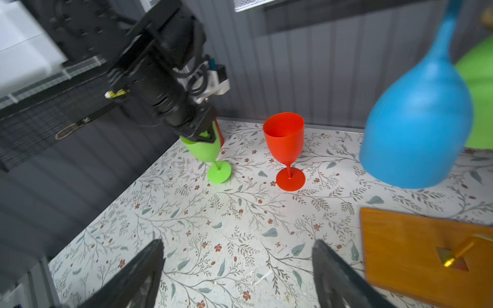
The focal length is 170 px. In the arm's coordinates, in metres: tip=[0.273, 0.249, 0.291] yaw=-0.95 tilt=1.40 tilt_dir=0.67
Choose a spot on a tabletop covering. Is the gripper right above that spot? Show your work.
Tabletop covering: at (238, 230)
Spot straight below the gripper: below the picture
Offset right in the picture ≈ -0.070 m
Offset up in the picture ≈ 0.170 m
Picture right, in the arm's axes = (cos(yaw), sin(yaw)) = (cos(-0.95), sin(-0.95)) = (0.582, -0.813)
Picture up, in the arm's axes = (-sin(yaw), cos(yaw)) = (0.813, 0.582)
Move = offset right × picture right + offset up × picture up = -0.070 × (0.582, -0.813) + 0.170 × (0.813, 0.582) = (0.097, 0.156) m
Target = tip + move = (0.273, 0.249) + (0.097, 0.156) = (0.370, 0.405) m
Length of the move = √(0.097² + 0.156²) = 0.184 m
Lined up (within 0.02 m)? 0.184 ≥ 0.02, so no
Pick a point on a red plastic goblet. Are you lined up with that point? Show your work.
Red plastic goblet: at (283, 126)
Spot straight below the gripper: below the picture
Offset right in the picture ≈ 0.077 m
Offset up in the picture ≈ 0.299 m
Picture right, in the arm's axes = (cos(yaw), sin(yaw)) = (cos(-0.95), sin(-0.95)) = (0.582, -0.813)
Picture up, in the arm's axes = (-sin(yaw), cos(yaw)) = (0.813, 0.582)
Move = offset right × picture right + offset up × picture up = 0.077 × (0.582, -0.813) + 0.299 × (0.813, 0.582) = (0.288, 0.111) m
Target = tip + move = (0.273, 0.249) + (0.288, 0.111) = (0.561, 0.360) m
Length of the move = √(0.288² + 0.111²) = 0.309 m
Lined up (within 0.02 m)? 0.309 ≥ 0.02, so no
